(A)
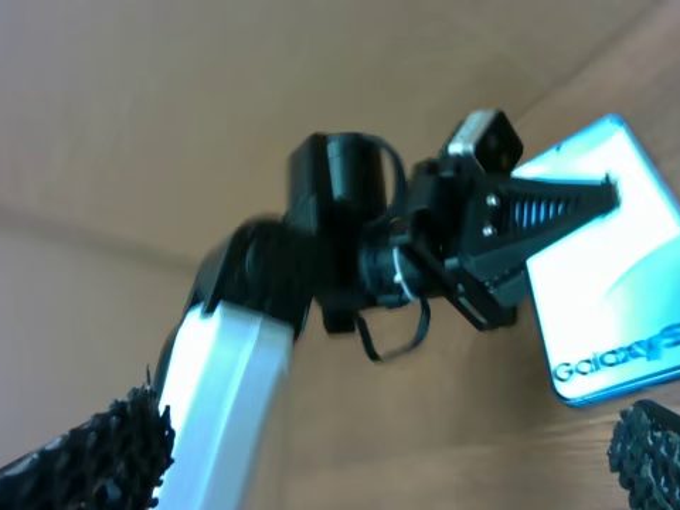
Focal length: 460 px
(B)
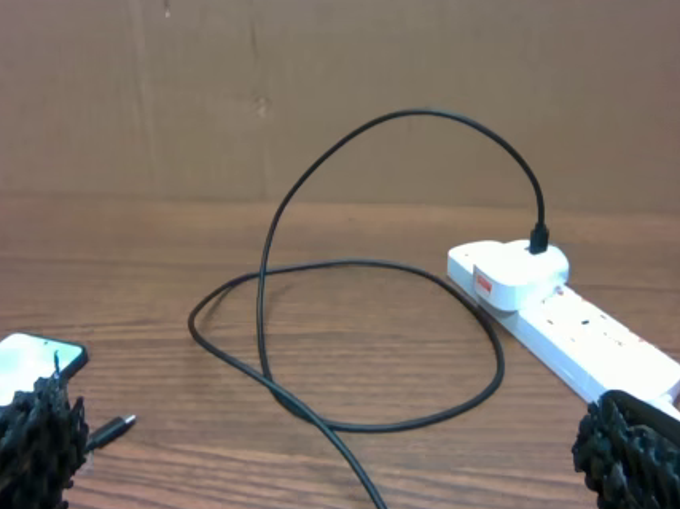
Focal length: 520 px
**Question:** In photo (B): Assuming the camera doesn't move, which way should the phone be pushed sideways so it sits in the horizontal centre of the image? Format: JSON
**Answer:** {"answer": "right"}

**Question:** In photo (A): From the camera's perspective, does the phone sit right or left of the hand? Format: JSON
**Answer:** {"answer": "right"}

